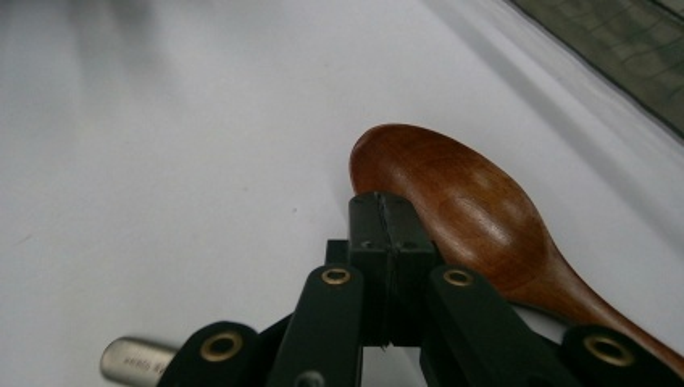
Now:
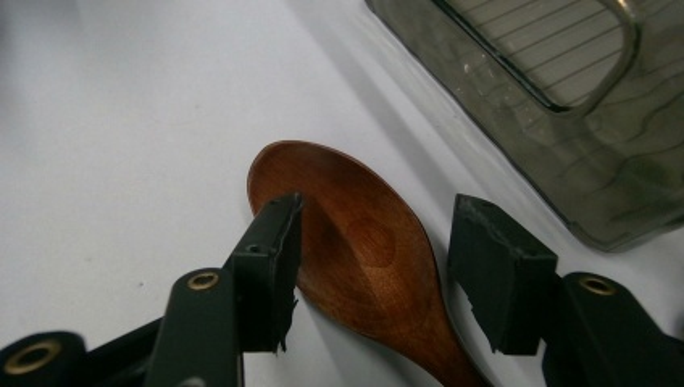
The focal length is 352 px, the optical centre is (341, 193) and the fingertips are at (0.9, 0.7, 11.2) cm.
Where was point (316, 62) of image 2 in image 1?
[433, 26]
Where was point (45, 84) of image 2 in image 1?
[188, 50]
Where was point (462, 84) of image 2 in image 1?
[583, 38]
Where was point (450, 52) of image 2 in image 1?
[574, 8]
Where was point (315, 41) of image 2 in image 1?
[429, 8]
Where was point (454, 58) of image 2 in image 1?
[578, 14]
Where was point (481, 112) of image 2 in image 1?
[605, 63]
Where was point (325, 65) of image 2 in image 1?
[441, 28]
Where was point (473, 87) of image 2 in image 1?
[598, 40]
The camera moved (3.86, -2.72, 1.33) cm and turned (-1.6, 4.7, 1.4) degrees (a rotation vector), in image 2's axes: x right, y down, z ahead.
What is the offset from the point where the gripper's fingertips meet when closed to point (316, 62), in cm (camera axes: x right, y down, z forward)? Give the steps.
In image 1: (433, 26)
Lens distortion: small
Corrected for the turn = (433, 26) rotated by (1.6, -4.7, -1.4) degrees = (400, 15)
Disparity in x = 400 - 316 = 84 px
Pixels from centre = 400 - 341 = 59 px
Depth = (focal length * move right - pixels from centre * move ahead) / disparity = (352 * 3.86 - 59 * 1.33) / 84 = (1358.72 - 78.47) / 84 = 1280.25 / 84 = 15.2 cm
Right of the camera = (x - centre x) * depth / focal length = (316 - 341) * 15.2 / 352 = -1.1 cm
Down from the camera = (y - centre y) * depth / focal length = (62 - 193) * 15.2 / 352 = -5.7 cm
From the fingertips = (right, down, depth) - fingertips = (-1.1, -5.7, 15.2) - (0.9, 0.7, 11.2) = (-2.0, -6.4, 4.0) cm
Between the fingers? no
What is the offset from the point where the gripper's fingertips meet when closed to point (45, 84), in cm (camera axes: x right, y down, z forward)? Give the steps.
In image 1: (188, 50)
Lens distortion: small
Corrected for the turn = (188, 50) rotated by (1.6, -4.7, -1.4) degrees = (146, 37)
Disparity in x = 146 - 45 = 101 px
Pixels from centre = 146 - 341 = -195 px
Depth = (focal length * move right - pixels from centre * move ahead) / disparity = (352 * 3.86 - (-195) * 1.33) / 101 = (1358.72 - (-259.35)) / 101 = 1618.07 / 101 = 16.0 cm
Right of the camera ≈ -13.6 cm
Down from the camera ≈ -5.0 cm
From the fingertips = (right, down, depth) - fingertips = (-13.6, -5.0, 16.0) - (0.9, 0.7, 11.2) = (-14.5, -5.7, 4.8) cm
Between the fingers? no
